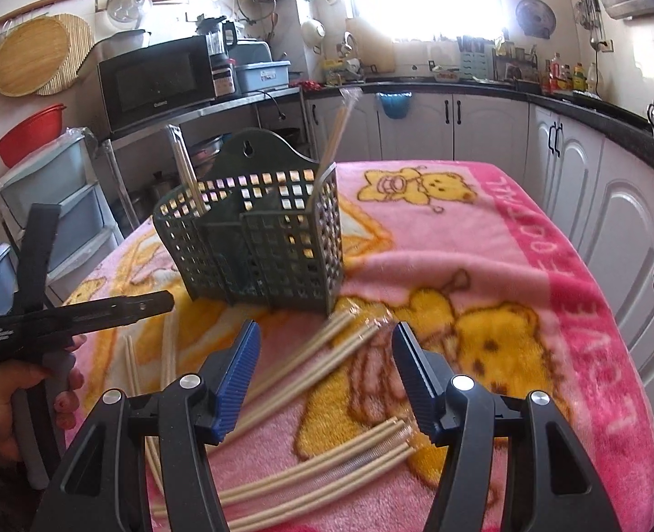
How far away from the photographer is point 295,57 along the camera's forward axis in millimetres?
1503

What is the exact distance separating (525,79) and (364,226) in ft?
5.696

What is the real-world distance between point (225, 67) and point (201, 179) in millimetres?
1020

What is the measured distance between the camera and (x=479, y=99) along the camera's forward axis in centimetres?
105.1

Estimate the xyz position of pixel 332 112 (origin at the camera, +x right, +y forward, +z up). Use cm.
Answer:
(3.2, 143.5, 87.2)

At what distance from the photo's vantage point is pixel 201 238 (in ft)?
0.770

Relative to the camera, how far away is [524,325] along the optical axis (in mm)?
203

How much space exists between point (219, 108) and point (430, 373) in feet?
3.828

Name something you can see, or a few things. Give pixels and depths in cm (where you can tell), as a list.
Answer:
- dark slotted plastic utensil basket (255,240): 22.5 cm
- pink teddy-bear fleece blanket (489,254)

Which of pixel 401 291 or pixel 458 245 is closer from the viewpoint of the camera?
pixel 401 291

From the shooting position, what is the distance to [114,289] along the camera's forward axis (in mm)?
344

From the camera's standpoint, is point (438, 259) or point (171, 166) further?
point (171, 166)

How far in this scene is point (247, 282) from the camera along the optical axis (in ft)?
0.886

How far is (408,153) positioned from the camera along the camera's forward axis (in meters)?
1.403

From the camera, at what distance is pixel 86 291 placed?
356 millimetres

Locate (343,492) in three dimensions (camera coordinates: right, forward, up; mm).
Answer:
(10, 129, -137)

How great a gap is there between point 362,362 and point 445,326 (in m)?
0.079

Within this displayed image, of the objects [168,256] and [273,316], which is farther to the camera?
[168,256]
